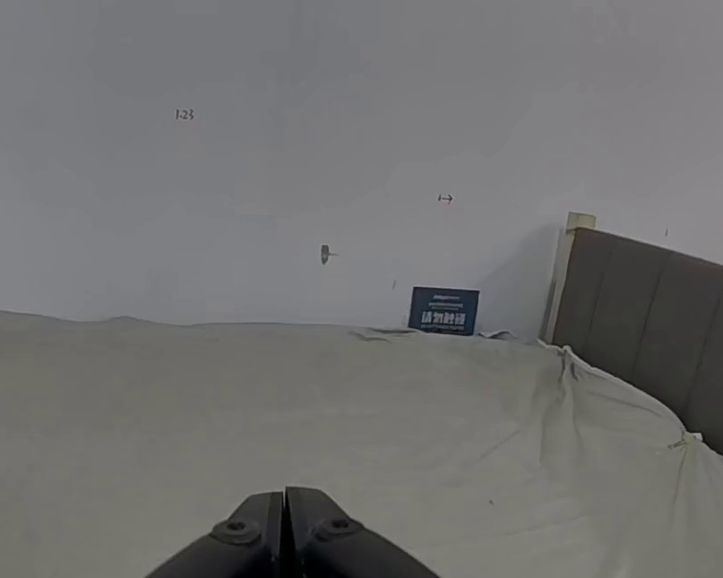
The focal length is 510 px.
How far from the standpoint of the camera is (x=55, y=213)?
998 mm

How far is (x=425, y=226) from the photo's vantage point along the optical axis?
1198mm

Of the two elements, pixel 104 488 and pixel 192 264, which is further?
pixel 192 264

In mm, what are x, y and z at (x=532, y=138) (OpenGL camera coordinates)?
(435, 370, -1206)

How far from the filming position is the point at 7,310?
1.019 m

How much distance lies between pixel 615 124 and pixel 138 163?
1.222m

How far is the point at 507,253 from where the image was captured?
4.144ft

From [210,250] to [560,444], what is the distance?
0.810m

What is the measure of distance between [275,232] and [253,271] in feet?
0.333

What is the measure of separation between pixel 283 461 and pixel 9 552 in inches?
13.44

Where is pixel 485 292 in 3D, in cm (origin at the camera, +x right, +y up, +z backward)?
(31.4, -1.0, -127.4)

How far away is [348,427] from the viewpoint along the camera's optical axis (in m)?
0.722

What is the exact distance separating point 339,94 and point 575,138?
2.070ft

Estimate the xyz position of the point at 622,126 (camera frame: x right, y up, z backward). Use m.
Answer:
(0.729, 0.434, -1.257)

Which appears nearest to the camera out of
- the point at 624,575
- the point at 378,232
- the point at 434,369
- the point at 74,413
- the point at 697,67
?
the point at 624,575

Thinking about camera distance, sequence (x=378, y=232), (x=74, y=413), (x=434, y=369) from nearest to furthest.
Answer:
1. (x=74, y=413)
2. (x=434, y=369)
3. (x=378, y=232)

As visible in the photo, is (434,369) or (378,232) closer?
(434,369)

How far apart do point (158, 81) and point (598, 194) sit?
1138 millimetres

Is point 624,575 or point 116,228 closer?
point 624,575

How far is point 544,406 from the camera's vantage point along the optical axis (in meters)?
0.830

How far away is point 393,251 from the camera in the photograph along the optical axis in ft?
3.923

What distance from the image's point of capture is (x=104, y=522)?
43.7 cm

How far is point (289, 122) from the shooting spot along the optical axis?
3.514 ft
